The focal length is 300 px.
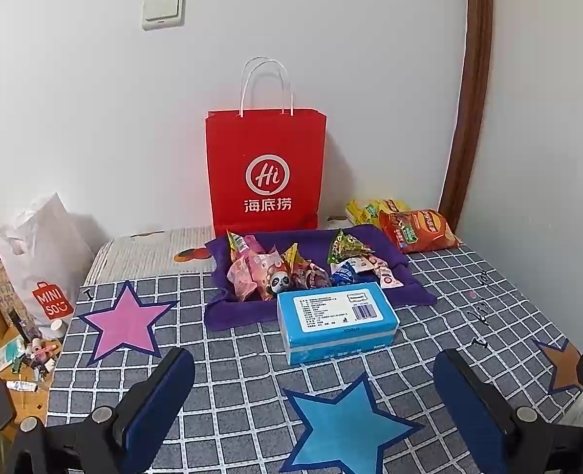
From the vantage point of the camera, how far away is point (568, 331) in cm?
46.1

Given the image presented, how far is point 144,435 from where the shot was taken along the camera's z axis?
2.56 inches

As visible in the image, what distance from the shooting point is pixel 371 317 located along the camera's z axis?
38.9 cm

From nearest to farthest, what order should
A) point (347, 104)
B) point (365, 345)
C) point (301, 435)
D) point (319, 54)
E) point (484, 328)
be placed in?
point (301, 435)
point (365, 345)
point (484, 328)
point (319, 54)
point (347, 104)

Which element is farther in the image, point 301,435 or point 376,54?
point 376,54

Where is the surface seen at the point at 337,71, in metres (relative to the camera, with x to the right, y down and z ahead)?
(0.100, -0.388, 0.620)

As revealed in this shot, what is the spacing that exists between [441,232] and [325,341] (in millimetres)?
441

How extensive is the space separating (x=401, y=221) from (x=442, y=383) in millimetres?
592

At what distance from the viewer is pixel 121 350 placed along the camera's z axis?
1.244 feet

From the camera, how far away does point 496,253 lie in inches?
28.13

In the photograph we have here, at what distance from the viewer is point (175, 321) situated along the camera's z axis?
44.3cm

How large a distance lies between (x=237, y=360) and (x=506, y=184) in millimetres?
780

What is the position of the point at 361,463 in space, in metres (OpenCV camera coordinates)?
(0.073, 0.246, 0.253)

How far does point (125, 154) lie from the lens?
1.918ft

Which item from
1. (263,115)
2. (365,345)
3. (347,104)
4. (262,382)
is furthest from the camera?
(347,104)

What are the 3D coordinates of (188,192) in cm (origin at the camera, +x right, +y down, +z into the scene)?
(-24.1, -10.6, 67.3)

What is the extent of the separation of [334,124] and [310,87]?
11.1cm

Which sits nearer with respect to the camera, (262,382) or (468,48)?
(262,382)

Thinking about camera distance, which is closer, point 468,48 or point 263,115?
point 263,115

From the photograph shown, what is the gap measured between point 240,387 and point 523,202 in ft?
2.526

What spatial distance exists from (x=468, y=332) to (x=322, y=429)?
0.303 m

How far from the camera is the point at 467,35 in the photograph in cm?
62.0

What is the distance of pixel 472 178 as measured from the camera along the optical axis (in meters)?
0.783
